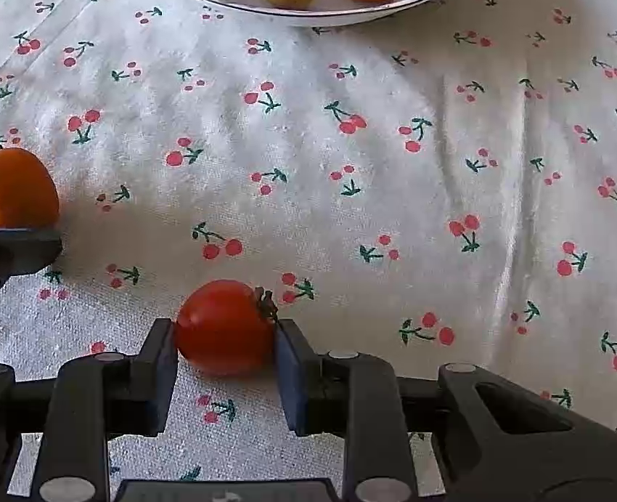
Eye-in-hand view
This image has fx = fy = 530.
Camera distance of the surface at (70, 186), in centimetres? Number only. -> 19.2
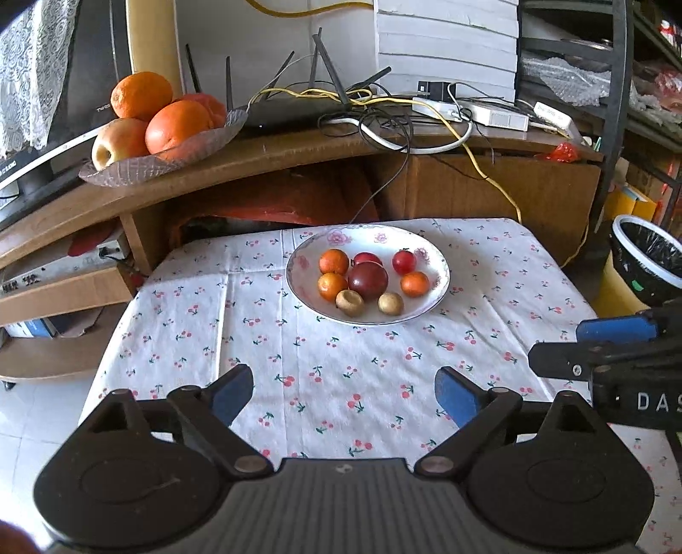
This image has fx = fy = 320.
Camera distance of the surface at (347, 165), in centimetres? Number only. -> 60.2
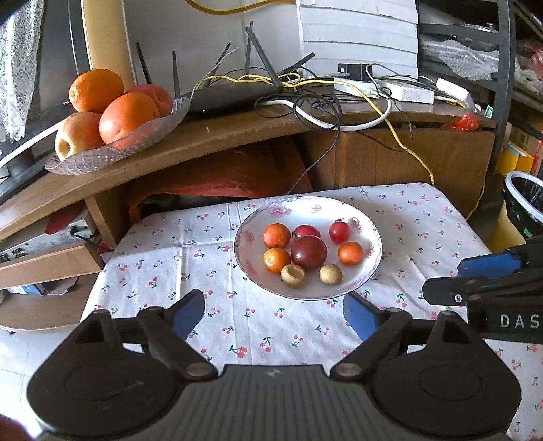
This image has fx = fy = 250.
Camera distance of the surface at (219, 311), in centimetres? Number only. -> 26.9
